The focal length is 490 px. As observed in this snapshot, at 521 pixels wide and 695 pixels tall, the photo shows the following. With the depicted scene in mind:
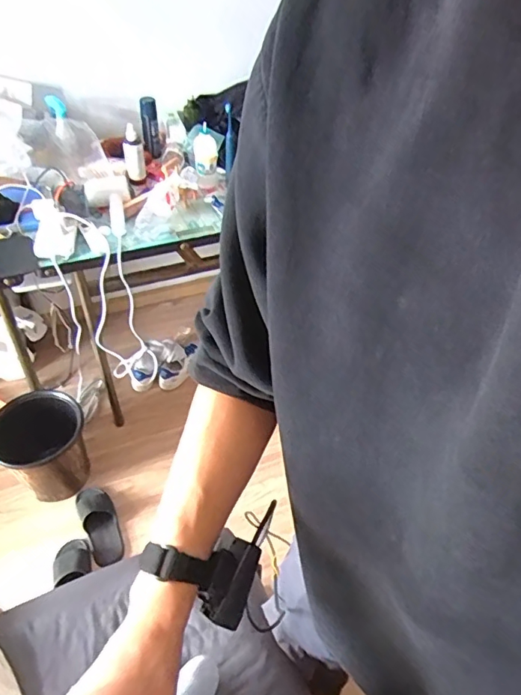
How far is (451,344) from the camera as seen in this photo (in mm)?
257

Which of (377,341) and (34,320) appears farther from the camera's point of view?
(34,320)

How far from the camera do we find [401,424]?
12.40 inches

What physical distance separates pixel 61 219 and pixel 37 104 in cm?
44.4

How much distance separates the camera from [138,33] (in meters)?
1.349

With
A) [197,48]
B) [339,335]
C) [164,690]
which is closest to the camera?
[339,335]

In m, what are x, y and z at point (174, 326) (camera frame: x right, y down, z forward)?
(-0.371, -0.092, 2.125)

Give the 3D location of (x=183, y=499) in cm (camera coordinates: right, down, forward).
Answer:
(-6.7, 13.2, 43.0)

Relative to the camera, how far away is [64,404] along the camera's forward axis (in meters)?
1.491

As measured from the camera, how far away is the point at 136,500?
5.212 feet

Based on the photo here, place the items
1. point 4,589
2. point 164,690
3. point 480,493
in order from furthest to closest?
point 4,589 > point 164,690 > point 480,493

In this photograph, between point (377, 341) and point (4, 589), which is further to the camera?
point (4, 589)

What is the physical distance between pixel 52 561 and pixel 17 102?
4.313 ft

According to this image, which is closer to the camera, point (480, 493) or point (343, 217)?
point (480, 493)

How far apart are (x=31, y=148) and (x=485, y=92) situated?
4.851 ft

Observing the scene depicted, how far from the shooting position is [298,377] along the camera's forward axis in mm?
355

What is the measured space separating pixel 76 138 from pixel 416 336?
1.499 meters

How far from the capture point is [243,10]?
175.6 cm

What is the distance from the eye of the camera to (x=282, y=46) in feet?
0.859

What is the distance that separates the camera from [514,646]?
297 mm

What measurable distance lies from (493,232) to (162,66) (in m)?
1.573

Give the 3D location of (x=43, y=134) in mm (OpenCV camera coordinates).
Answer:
(-633, -620, 1440)

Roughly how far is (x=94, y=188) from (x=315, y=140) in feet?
4.067
